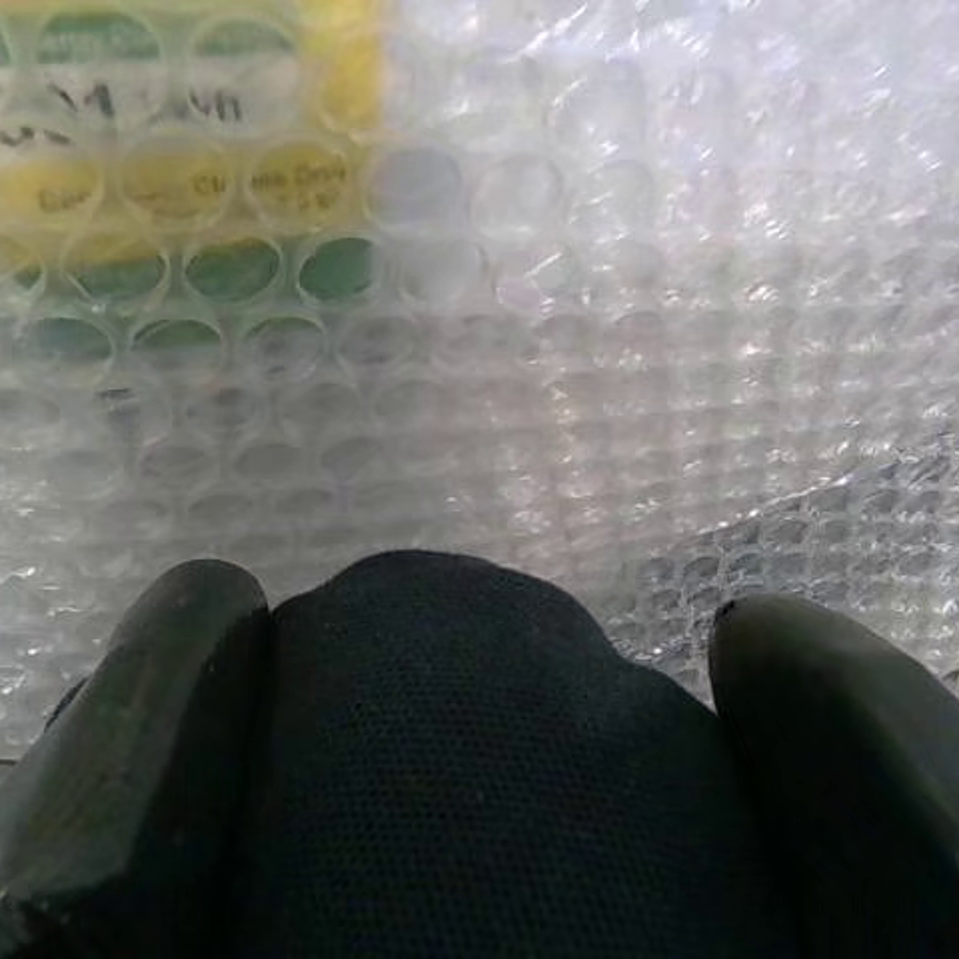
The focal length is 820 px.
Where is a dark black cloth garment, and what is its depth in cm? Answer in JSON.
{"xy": [480, 788], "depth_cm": 6.8}
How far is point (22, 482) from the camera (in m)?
0.101
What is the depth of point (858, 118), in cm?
9.5
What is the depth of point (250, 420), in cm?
9.8
